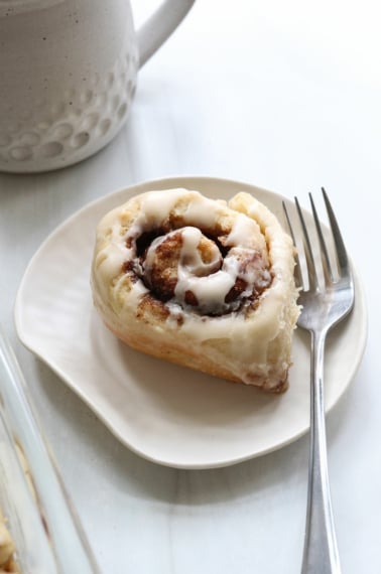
Find the depth of the cinnamon roll.
Answer:
Approx. 54 cm
Between point <363, 97> and the white ceramic plate @ <151, 383>, what's the distance?
Answer:
Approx. 24 cm
Tell me which of point <363, 97> and the white ceramic plate is more distant from the lens.
Answer:
Point <363, 97>
What distance separates the fork tine @ <307, 250> from the camera?
Answer:
Approx. 59 cm
Tell me how far into the scene point <372, 368> sits, measured from the camera.
Answer:
Approx. 56 cm
what is distance of point <114, 488> to the camera
Answer:
Approx. 53 cm
Can you tell how far point <83, 381> is from the camera?
Answer:
Approx. 55 cm
